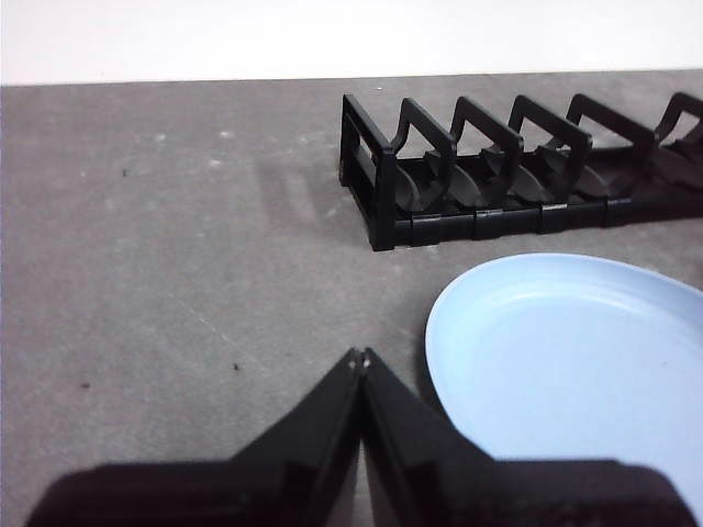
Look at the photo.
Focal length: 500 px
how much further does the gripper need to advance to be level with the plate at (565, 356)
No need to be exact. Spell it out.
Thirteen centimetres

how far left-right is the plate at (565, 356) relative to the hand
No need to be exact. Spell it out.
Twelve centimetres to the right

